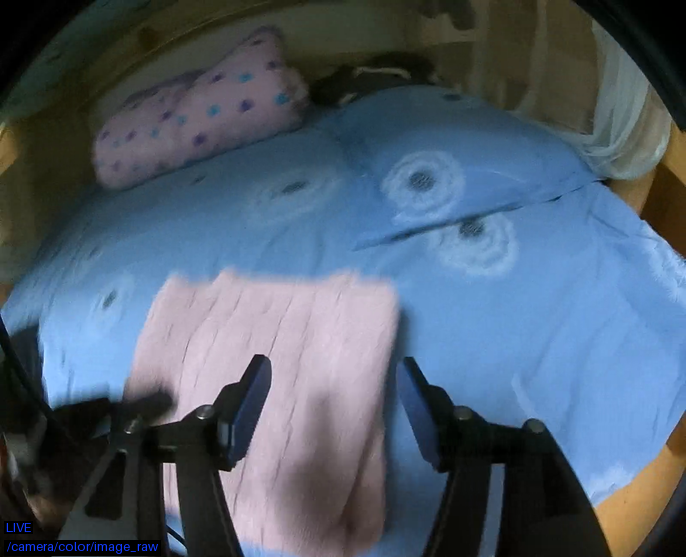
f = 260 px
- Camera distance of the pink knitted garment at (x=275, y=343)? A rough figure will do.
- Somewhere near 192 millimeters.
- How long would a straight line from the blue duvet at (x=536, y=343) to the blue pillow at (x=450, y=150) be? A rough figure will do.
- ~276 millimeters
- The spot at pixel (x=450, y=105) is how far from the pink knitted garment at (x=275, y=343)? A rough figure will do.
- Roughly 595 millimeters in a straight line.
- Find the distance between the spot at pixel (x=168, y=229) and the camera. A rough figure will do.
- 450 millimeters, roughly.
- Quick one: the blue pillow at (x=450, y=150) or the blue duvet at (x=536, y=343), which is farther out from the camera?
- the blue pillow
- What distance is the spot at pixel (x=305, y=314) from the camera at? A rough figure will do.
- Somewhere near 204 millimeters.
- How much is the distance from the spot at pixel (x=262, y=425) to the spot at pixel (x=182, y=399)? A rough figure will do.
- Around 76 millimeters, point to point.
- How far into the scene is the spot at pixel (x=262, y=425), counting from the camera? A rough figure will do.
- 153 millimeters.
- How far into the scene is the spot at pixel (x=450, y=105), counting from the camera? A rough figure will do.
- Approximately 427 millimeters.
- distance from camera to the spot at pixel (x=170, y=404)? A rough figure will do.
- 169 millimeters or so.
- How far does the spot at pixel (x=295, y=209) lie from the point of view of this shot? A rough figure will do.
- It's 392 millimeters away.
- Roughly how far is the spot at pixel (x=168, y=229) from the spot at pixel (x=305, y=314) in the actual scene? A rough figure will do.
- It comes to 425 millimeters.
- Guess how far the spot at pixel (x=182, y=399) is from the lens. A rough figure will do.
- Somewhere near 173 millimeters.
